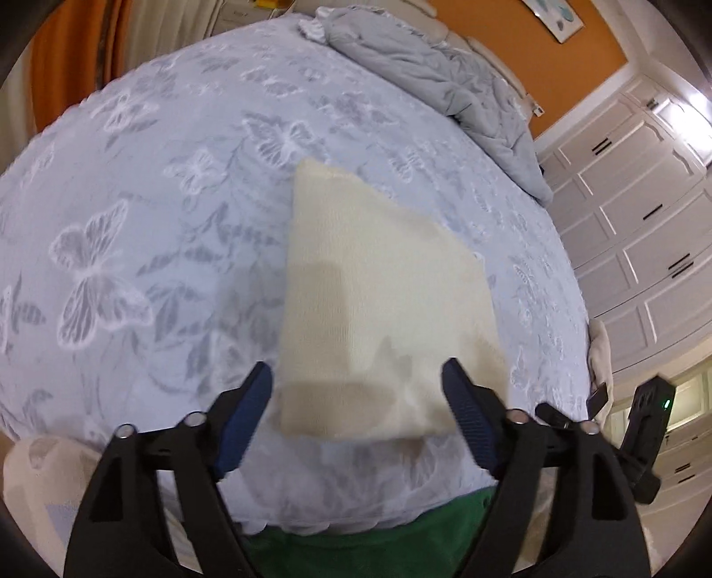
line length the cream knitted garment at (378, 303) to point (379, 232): 7.3 centimeters
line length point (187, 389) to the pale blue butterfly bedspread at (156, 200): 18.1 centimeters
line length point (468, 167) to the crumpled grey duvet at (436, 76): 59.5 centimeters
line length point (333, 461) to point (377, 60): 112.7 centimeters
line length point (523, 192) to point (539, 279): 70.0 centimeters
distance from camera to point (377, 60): 73.9 centimeters
